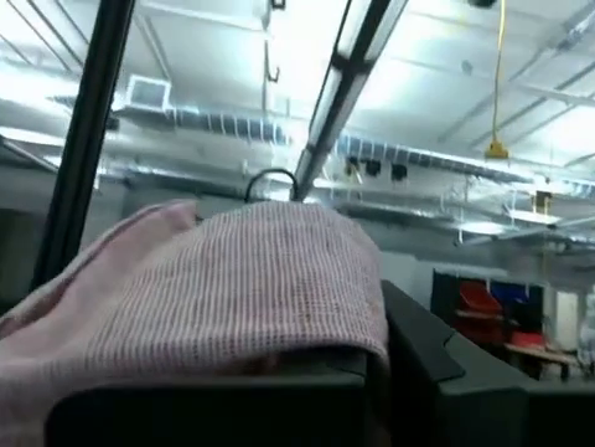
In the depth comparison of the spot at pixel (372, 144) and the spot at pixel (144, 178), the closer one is the spot at pixel (372, 144).
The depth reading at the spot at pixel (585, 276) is 4.5 m.
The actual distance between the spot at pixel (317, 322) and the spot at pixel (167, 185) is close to 5.2 m.
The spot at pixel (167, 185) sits 5.0 m from the camera.
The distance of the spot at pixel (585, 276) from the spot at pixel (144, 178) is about 5.4 m.
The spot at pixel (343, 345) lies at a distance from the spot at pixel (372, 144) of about 4.4 m.
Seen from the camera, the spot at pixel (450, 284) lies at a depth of 4.4 m.
